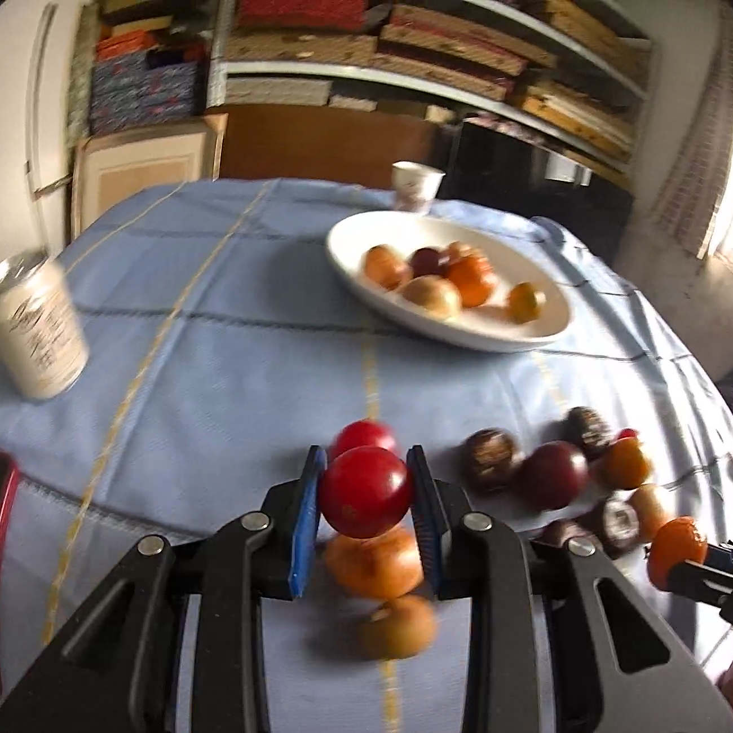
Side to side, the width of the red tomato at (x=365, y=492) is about 3.0 centimetres.
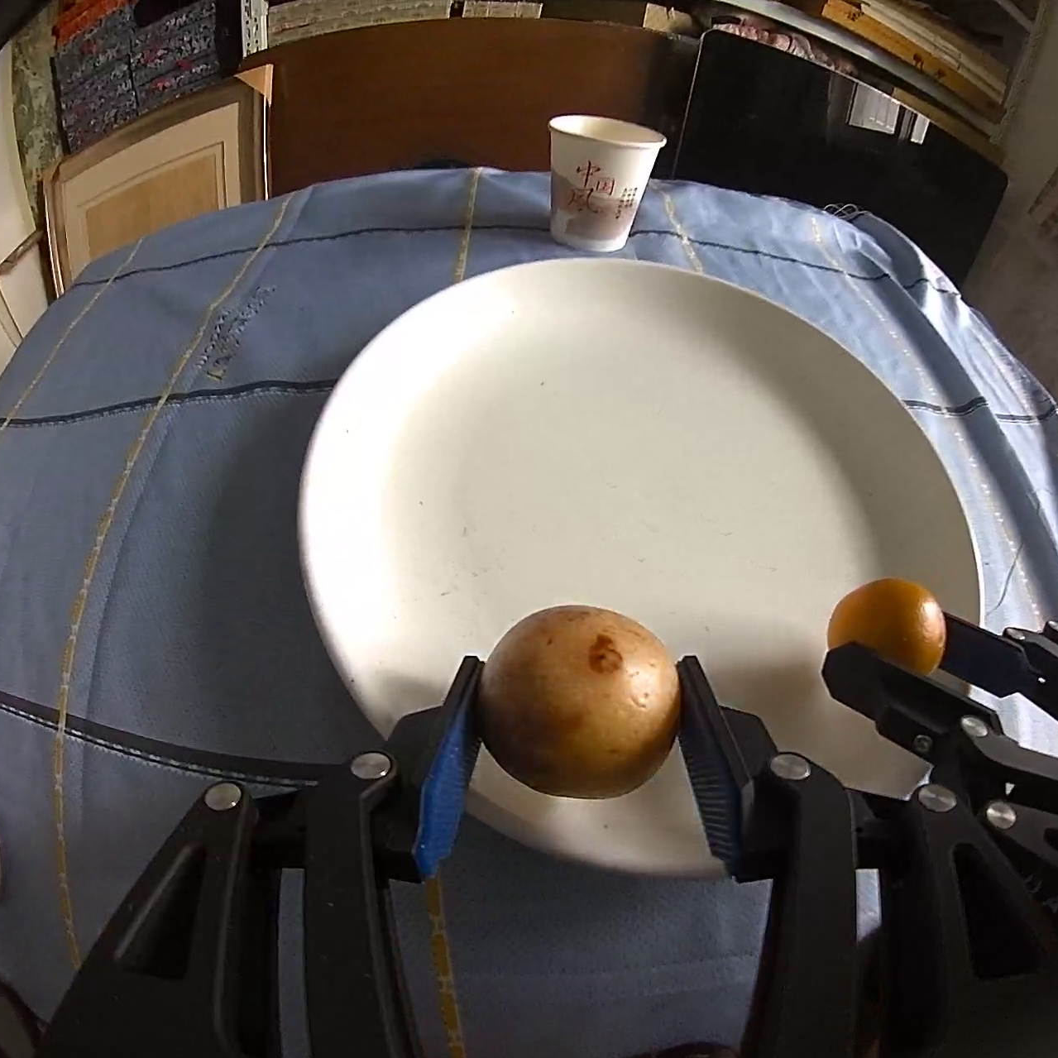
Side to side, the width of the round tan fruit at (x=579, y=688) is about 4.2 centimetres.
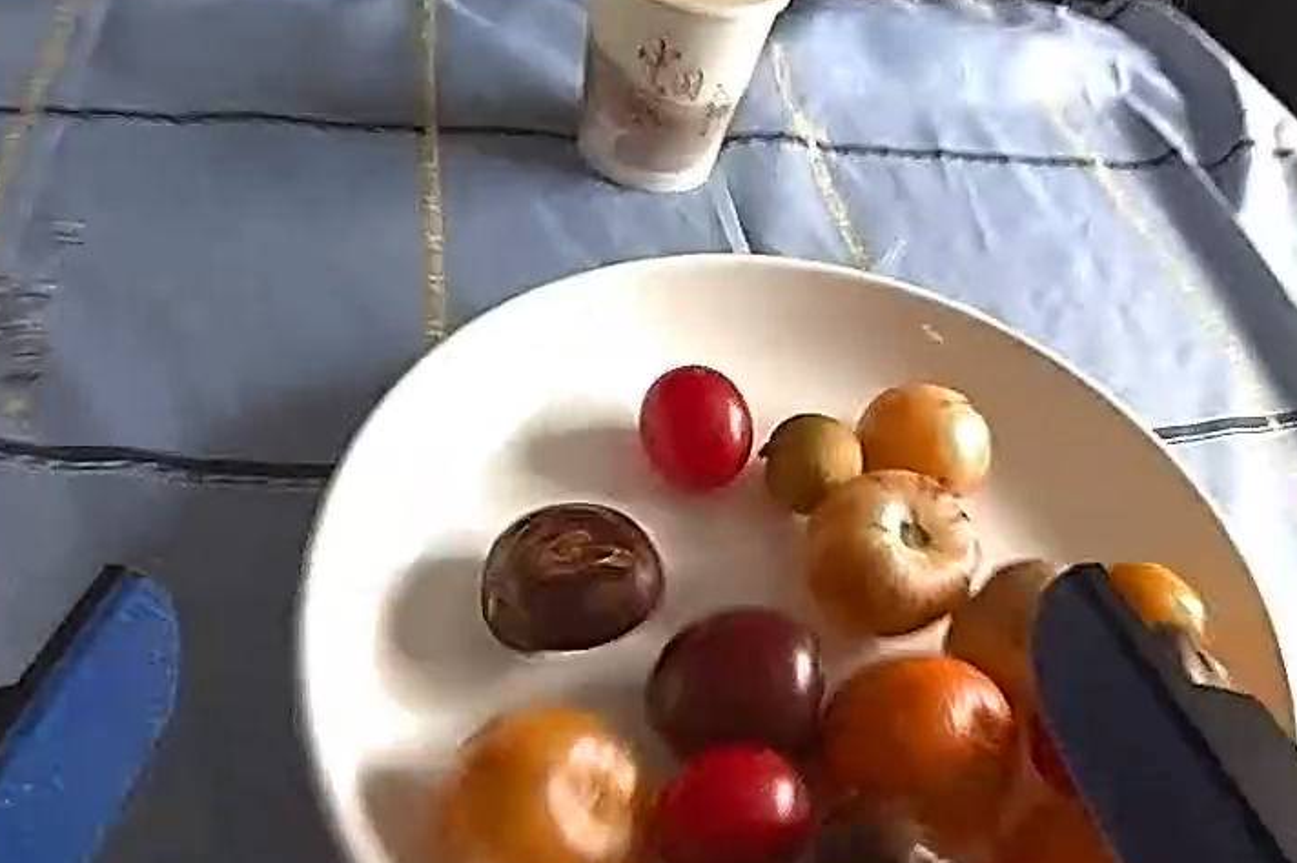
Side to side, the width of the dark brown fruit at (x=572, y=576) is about 4.2 centimetres.
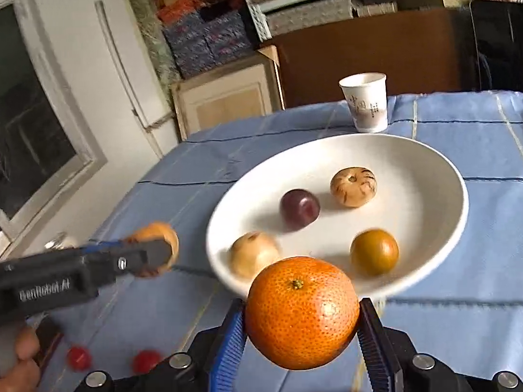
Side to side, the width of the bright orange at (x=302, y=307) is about 4.3 centimetres.
